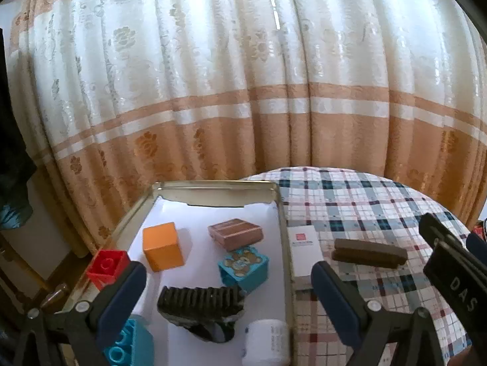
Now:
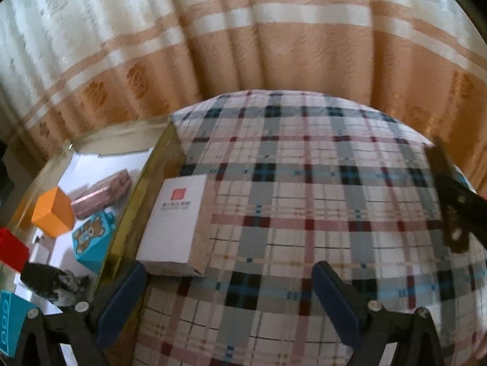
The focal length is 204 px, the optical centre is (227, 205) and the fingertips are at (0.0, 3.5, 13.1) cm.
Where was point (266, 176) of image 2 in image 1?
[338, 228]
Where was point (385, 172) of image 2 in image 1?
[402, 220]
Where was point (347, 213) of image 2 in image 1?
[387, 245]
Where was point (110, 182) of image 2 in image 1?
[252, 226]
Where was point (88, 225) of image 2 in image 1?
[238, 256]
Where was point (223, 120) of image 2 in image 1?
[294, 189]
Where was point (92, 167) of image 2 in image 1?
[184, 213]
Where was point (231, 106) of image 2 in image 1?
[295, 178]
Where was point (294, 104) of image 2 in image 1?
[339, 179]
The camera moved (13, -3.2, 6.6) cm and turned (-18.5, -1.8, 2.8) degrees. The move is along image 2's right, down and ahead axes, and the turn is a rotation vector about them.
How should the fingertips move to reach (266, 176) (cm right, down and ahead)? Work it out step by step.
Match in image 1: (338, 228)
Lens distortion: too large to triangulate
Estimated depth ≈ 18.3 cm
Right of the camera = (x - centre x) · depth / focal length = (266 - 227) · 18.3 / 204 = 3.5 cm
Down from the camera = (y - centre y) · depth / focal length = (176 - 205) · 18.3 / 204 = -2.6 cm
From the fingertips = (right, down, depth) - fingertips = (3.5, -2.6, 18.3) - (0.0, 3.5, 13.1) = (3.5, -6.1, 5.2) cm
If I closed now, would that point be between the fingertips? no
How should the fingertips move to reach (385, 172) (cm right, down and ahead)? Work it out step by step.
Match in image 1: (402, 220)
Lens distortion: too large to triangulate
Estimated depth ≈ 15.2 cm
Right of the camera ≈ 15.4 cm
Down from the camera ≈ -3.2 cm
From the fingertips = (right, down, depth) - fingertips = (15.4, -3.2, 15.2) - (0.0, 3.5, 13.1) = (15.4, -6.7, 2.1) cm
If I closed now, would that point be between the fingertips? no
